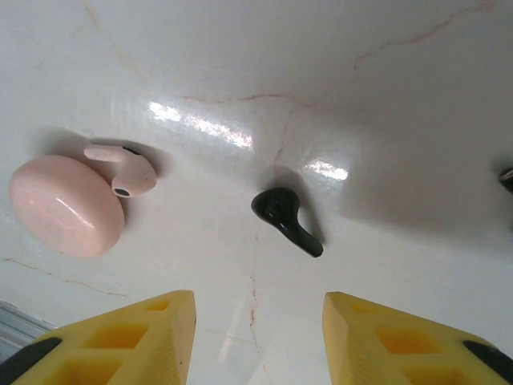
The side-to-side move that centers the gripper on the pink earbud at (134,180) is 4.5 centimetres left.
In this image, the pale pink round case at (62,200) sits on the gripper's left.
For the fingertips to be even with the black earbud at (276,204), the arm must advance 2.4 centimetres.
To line up on the pale pink round case, the camera view shows the gripper should go up.
The off-center distance of the black earbud at (276,204) from the gripper centerline is 0.6 centimetres right.
In image space, the end effector points at the pink earbud at (134,180) after moving up.
